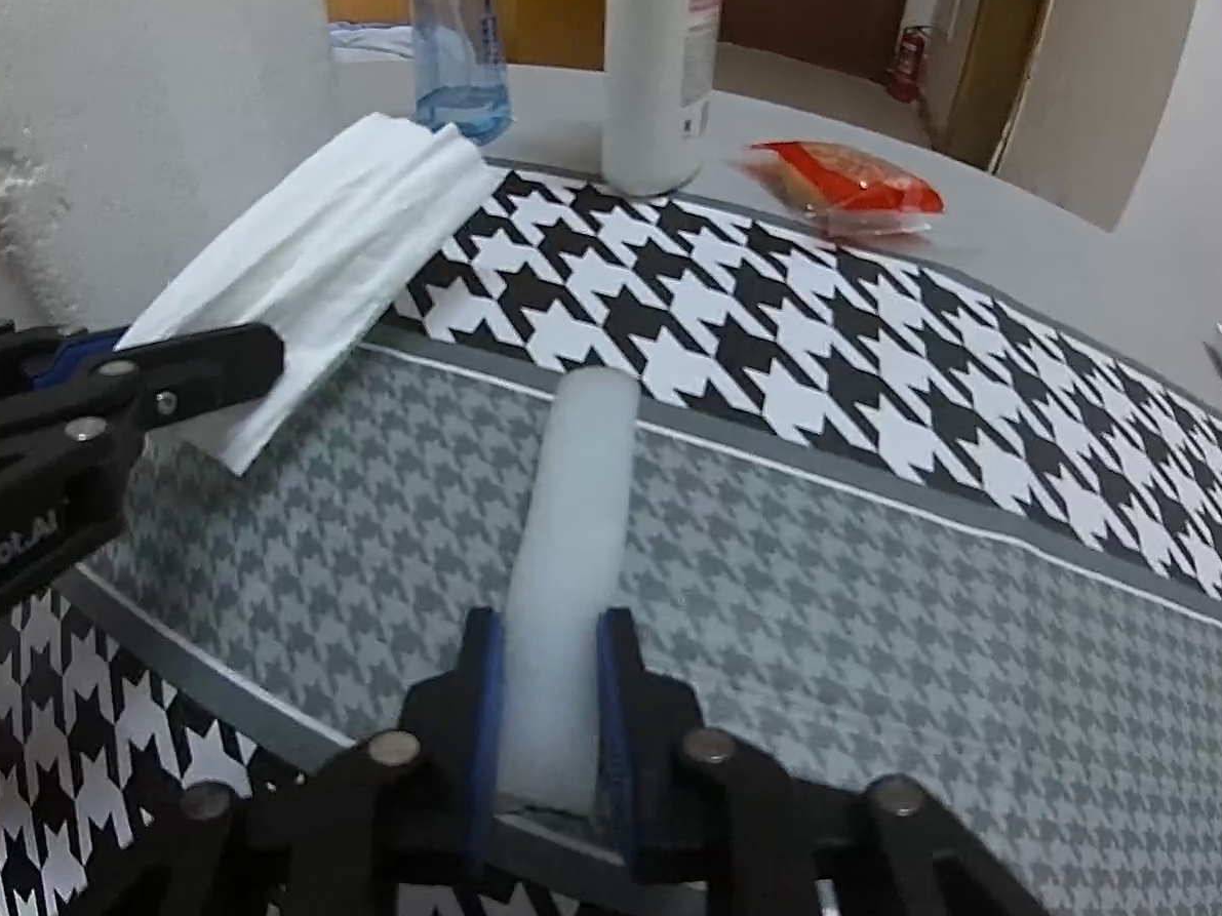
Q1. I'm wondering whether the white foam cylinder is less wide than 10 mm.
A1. no

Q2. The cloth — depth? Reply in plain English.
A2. The cloth sits about 134 mm away.

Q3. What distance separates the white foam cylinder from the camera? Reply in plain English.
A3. That's 139 mm.

